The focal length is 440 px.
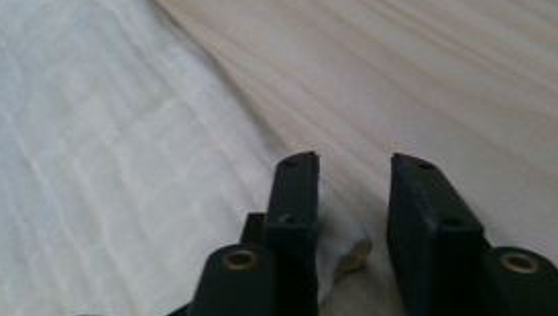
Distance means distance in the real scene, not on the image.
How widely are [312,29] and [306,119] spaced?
3.4cm

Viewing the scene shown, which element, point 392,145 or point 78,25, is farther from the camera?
point 78,25

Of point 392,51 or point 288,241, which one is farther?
point 392,51

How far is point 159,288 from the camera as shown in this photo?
0.111 m

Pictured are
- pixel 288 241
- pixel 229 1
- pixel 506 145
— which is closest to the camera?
pixel 288 241

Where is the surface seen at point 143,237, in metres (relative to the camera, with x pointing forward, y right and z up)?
(0.121, -0.036, -0.021)

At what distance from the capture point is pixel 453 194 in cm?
7.4

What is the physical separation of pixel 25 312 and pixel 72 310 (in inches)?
0.50

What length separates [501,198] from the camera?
4.36 inches

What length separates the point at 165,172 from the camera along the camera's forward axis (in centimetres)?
12.9

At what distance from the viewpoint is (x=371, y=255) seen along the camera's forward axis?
0.091 metres

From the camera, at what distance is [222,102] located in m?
0.136

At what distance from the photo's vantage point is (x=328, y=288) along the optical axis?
0.099 meters

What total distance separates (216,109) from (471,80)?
7.6 cm

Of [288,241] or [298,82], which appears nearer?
[288,241]

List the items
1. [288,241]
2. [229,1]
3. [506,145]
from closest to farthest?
1. [288,241]
2. [506,145]
3. [229,1]

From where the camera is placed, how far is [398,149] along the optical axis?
121 mm

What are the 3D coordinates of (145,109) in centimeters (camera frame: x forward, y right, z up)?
(14.0, -4.1, 1.5)

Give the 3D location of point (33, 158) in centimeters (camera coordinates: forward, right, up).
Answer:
(13.8, -7.4, 0.0)

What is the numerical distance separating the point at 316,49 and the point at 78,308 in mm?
99

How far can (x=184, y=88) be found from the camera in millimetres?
141

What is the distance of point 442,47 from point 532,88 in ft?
0.094

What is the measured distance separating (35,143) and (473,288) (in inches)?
5.12
